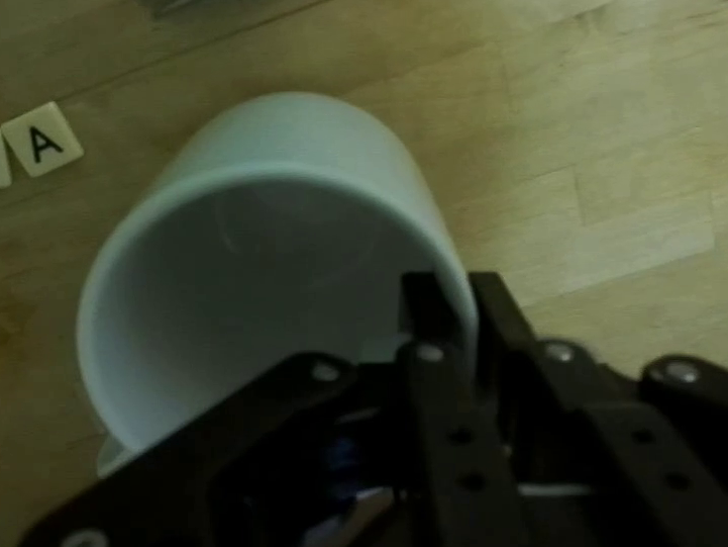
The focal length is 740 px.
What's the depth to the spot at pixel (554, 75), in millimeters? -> 233 millimeters
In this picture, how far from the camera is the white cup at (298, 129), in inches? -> 6.7 inches
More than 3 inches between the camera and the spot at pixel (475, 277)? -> yes
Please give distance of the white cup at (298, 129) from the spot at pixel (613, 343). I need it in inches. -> 6.4 inches
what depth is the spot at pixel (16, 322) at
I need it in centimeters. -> 25.2 centimeters
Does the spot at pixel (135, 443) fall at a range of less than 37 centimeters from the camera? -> yes
